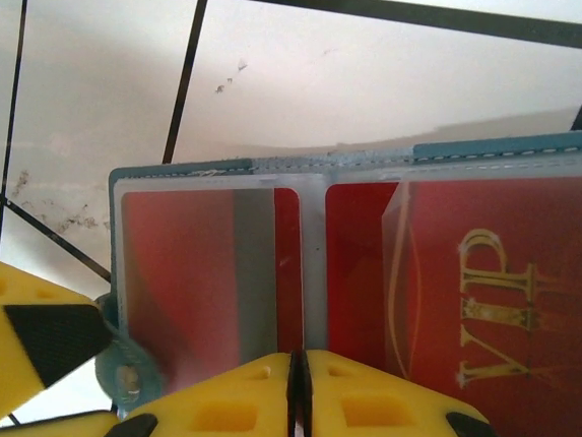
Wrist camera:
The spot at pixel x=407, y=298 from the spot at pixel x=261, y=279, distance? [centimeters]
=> roughly 3.4 cm
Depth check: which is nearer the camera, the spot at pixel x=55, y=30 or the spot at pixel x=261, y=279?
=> the spot at pixel x=261, y=279
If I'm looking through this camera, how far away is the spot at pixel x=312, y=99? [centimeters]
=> roughly 9.8 cm
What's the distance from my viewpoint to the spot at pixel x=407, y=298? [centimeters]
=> roughly 7.7 cm
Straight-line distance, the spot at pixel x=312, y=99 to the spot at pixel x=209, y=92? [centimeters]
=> roughly 3.4 cm
